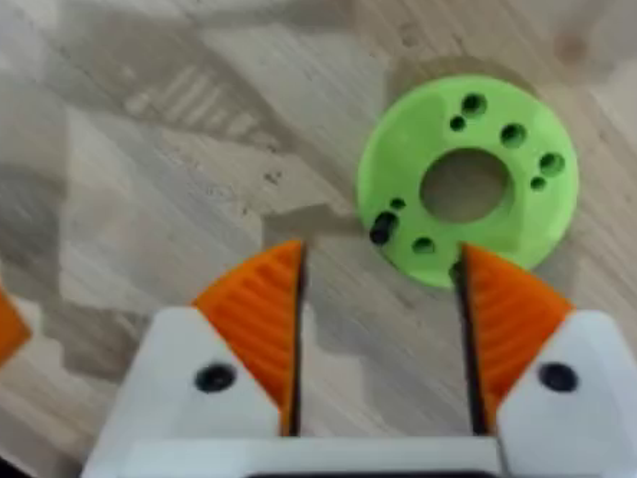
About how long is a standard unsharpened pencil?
A standard new pencil is about 19 centimetres long.

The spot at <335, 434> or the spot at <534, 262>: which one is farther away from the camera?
The spot at <335, 434>

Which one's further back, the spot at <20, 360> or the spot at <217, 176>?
The spot at <20, 360>

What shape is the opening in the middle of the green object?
Round

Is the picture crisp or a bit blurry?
A bit blurry

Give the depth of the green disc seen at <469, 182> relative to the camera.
22.2 cm

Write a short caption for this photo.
Gripper above a green ring

